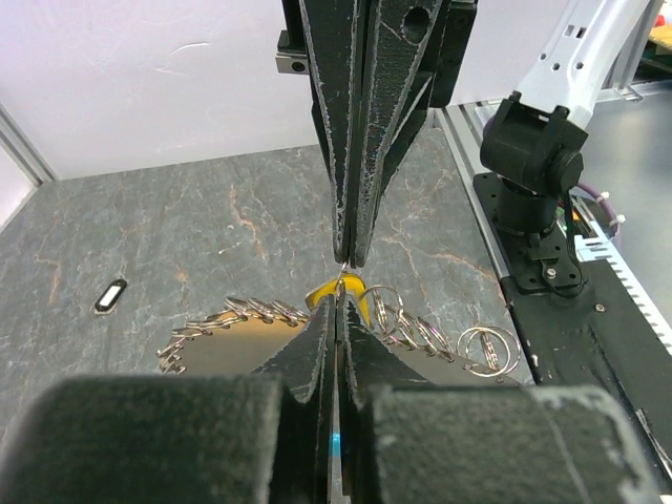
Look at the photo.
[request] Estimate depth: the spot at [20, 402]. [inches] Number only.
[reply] 16.2
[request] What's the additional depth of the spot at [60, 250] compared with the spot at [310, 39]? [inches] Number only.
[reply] 17.8
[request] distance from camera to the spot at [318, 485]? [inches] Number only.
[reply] 2.6
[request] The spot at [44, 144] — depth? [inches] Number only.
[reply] 28.3
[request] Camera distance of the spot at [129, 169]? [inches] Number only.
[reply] 29.8
